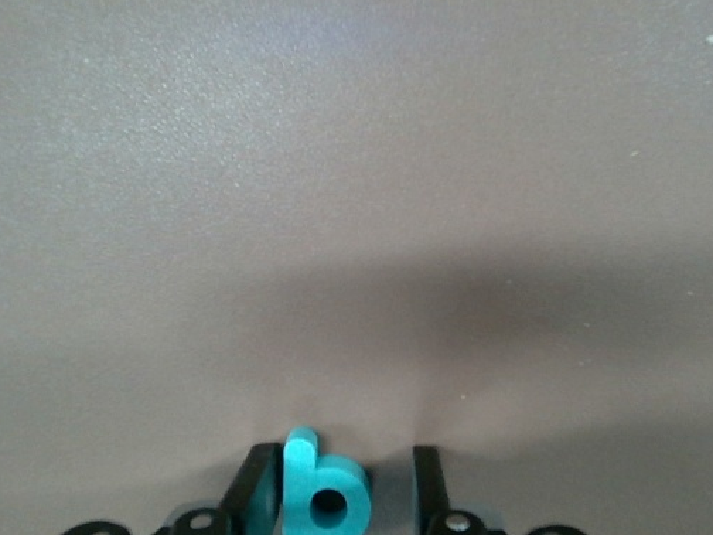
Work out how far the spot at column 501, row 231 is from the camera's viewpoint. about 0.146 m
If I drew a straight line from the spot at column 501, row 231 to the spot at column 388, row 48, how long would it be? about 0.056 m
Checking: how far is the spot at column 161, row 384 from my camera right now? about 0.156 m
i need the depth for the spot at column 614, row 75 about 0.140 m
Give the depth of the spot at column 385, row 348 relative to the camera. about 0.151 m
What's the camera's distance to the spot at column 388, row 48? about 0.142 m
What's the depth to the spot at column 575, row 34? about 0.139 m
